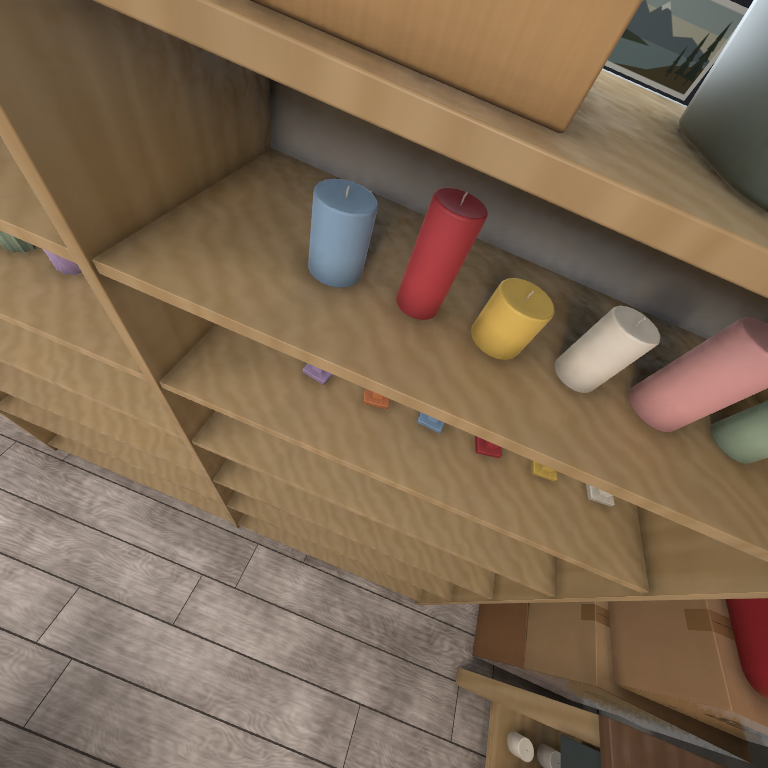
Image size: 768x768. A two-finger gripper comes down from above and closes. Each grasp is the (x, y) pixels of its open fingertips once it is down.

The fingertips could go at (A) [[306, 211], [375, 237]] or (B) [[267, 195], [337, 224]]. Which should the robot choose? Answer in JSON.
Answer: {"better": "A", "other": "finger_hits_object"}

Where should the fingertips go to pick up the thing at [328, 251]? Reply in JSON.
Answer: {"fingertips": [[303, 212], [380, 231]]}

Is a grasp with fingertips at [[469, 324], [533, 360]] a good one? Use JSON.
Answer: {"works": false, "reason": "misses"}

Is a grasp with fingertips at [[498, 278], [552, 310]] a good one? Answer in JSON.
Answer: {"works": false, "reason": "misses"}

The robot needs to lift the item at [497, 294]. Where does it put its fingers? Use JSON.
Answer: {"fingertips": [[482, 296], [543, 338]]}

